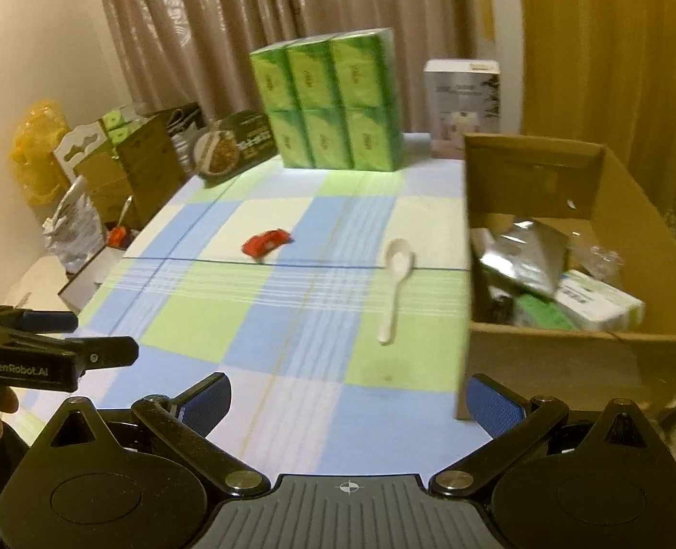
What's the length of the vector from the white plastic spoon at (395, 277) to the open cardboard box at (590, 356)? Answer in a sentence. A string stretched from the white plastic spoon at (395, 277) to the open cardboard box at (590, 356) would measure 0.271 m.
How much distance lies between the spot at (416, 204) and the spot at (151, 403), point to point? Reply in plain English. Straight-line distance, the spot at (416, 204) to the spot at (151, 403): 0.524 m.
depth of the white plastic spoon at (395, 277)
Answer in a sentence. Seen from the camera, the white plastic spoon at (395, 277) lies at a depth of 0.441 m.
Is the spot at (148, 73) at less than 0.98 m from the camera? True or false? false
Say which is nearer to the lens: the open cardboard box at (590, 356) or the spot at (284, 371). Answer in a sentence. Of the open cardboard box at (590, 356) and the spot at (284, 371), the one in front from the camera's view is the open cardboard box at (590, 356).
